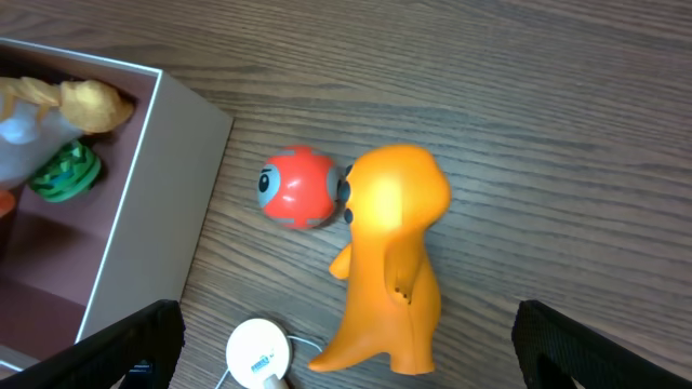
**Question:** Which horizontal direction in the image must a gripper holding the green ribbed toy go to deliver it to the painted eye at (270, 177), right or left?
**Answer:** Right

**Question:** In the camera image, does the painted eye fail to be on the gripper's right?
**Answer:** Yes

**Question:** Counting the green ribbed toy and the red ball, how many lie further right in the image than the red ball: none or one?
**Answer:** None

